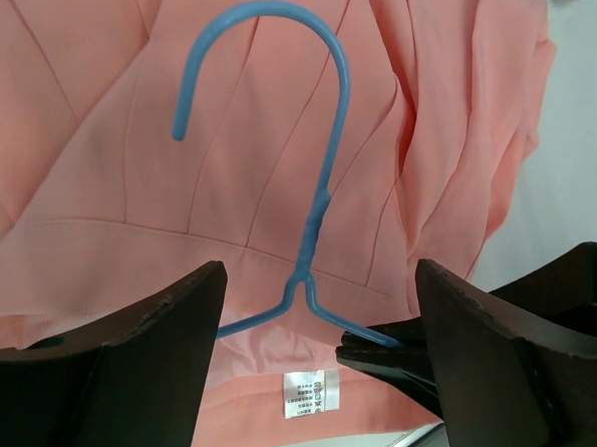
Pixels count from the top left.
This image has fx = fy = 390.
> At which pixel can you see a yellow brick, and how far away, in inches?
I can't answer that: there isn't a yellow brick in the photo.
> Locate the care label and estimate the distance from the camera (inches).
313,394, 9.9 inches
